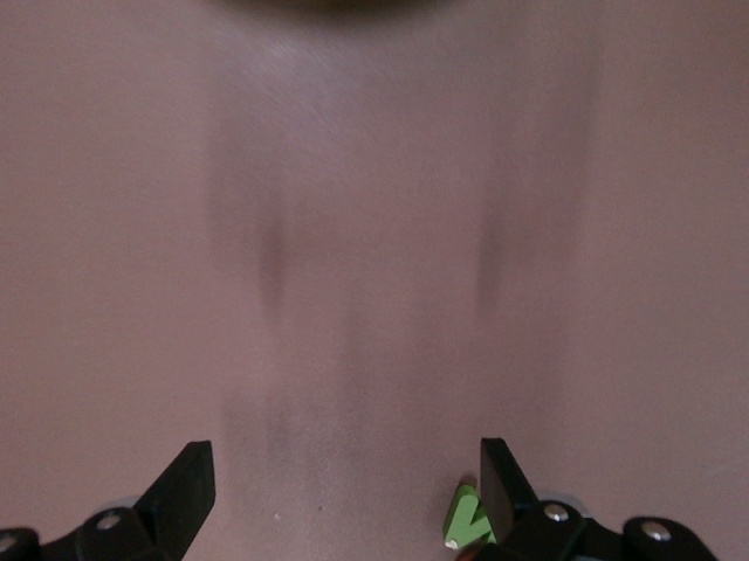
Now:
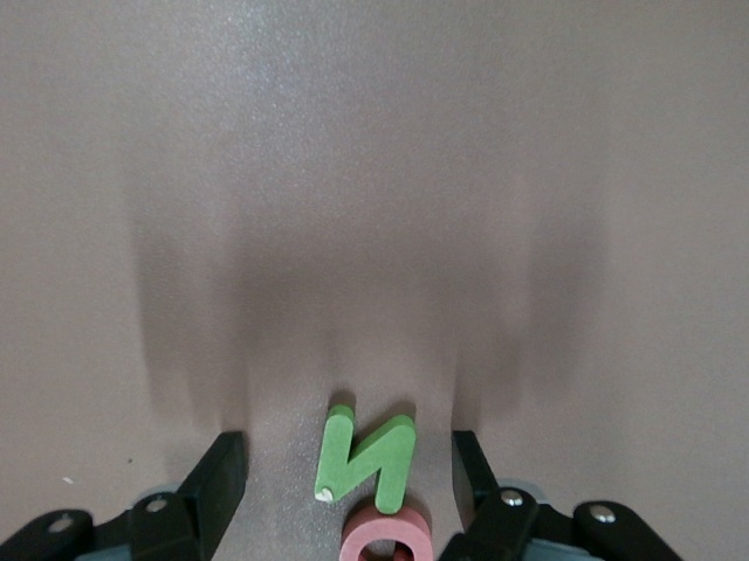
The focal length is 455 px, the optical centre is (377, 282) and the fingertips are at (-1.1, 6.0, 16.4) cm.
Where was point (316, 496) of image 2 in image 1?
[445, 544]
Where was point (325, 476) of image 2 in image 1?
[454, 533]
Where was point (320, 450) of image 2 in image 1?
[451, 518]
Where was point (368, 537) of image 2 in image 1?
out of view
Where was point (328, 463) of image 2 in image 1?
[456, 525]
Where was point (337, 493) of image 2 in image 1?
[461, 543]
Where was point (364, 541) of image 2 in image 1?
out of view
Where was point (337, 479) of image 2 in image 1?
[462, 534]
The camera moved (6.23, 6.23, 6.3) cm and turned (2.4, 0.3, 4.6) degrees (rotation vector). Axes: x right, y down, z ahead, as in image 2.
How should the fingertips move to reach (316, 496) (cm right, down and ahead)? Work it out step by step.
Match in image 1: (445, 544)
Lens distortion: small
Without the rotation = (445, 544) rotated by (-2.4, -0.3, -4.6) degrees = (466, 563)
Shift in x = 466 − 316 = 150 px
Pixels from centre = 466 − 377 = 89 px
Depth = (focal length × move right − pixels from centre × move ahead) / shift = (455 × 6.23 − 89 × 6.3) / 150 = (2834.65 − 560.7) / 150 = 2273.95 / 150 = 15.2 cm
Right of the camera = (x − centre x) × depth / focal length = (316 − 377) × 15.2 / 455 = -2.0 cm
Down from the camera = (y − centre y) × depth / focal length = (496 − 282) × 15.2 / 455 = 7.1 cm
Offset = (right, down, depth) − fingertips = (-2.0, 7.1, 15.2) − (-1.1, 6.0, 16.4) = (-0.9, 1.1, -1.2) cm
Would closing now pinch that exact spot? maybe
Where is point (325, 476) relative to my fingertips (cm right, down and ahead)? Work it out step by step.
Match in image 1: (454, 533)
Lens distortion: small
Without the rotation = (454, 533) rotated by (-2.4, -0.3, -4.6) degrees = (474, 551)
Shift in x = 474 − 325 = 149 px
Pixels from centre = 474 − 377 = 97 px
Depth = (focal length × move right − pixels from centre × move ahead) / shift = (455 × 6.23 − 97 × 6.3) / 149 = (2834.65 − 611.1) / 149 = 2223.55 / 149 = 14.9 cm
Right of the camera = (x − centre x) × depth / focal length = (325 − 377) × 14.9 / 455 = -1.7 cm
Down from the camera = (y − centre y) × depth / focal length = (476 − 282) × 14.9 / 455 = 6.4 cm
Offset = (right, down, depth) − fingertips = (-1.7, 6.4, 14.9) − (-1.1, 6.0, 16.4) = (-0.6, 0.4, -1.5) cm
Would closing now pinch that exact spot? yes
